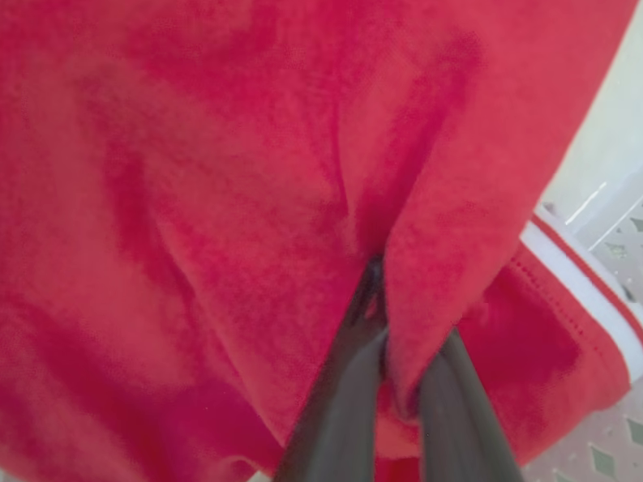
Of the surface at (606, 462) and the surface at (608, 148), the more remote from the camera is the surface at (608, 148).
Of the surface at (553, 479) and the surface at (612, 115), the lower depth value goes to the surface at (553, 479).
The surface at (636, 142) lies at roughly 118 mm from the camera.
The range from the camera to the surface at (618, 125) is 120 mm.
